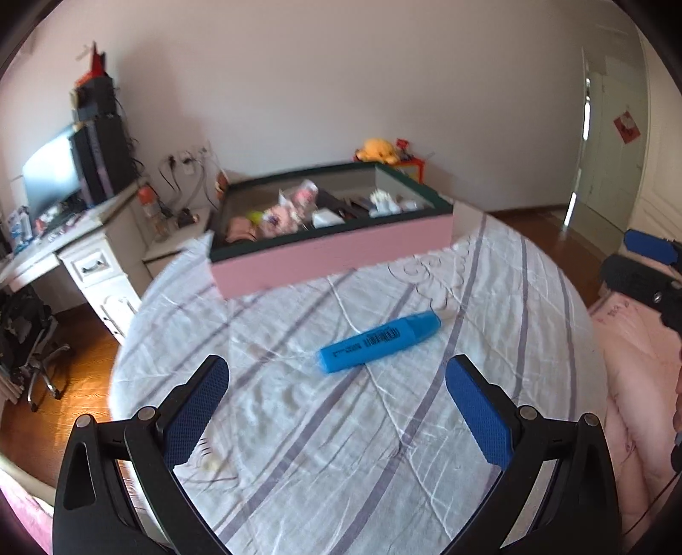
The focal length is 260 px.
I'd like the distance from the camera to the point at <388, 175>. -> 42.5 centimetres
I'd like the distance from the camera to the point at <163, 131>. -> 93.0 centimetres
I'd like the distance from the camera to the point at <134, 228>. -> 87.7 centimetres
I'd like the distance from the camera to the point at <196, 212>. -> 118.7 centimetres
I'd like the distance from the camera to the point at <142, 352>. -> 20.6 centimetres
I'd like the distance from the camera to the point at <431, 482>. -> 11.8 centimetres
